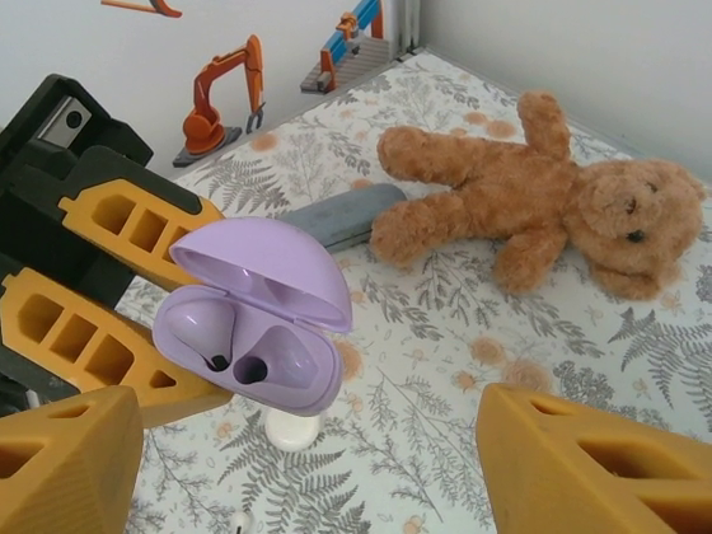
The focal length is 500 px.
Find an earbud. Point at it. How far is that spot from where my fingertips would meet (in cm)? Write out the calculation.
Where the fingertips would meet: pixel (309, 410), depth ~ 9.4 cm
Earbud: pixel (201, 323), depth ~ 11.9 cm
Ahead = object depth - fingertip depth = 11.9 - 9.4 = 2.5 cm
Right of the fingertips ~ -2.6 cm
Down from the fingertips ~ -1.1 cm
Distance = sqrt(ahead**2 + right**2 + down**2) = sqrt(2.5**2 + (-2.6)**2 + (-1.1)**2) = 3.8 cm
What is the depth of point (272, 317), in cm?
12.2
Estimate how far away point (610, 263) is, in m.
0.484
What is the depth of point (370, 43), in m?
0.877
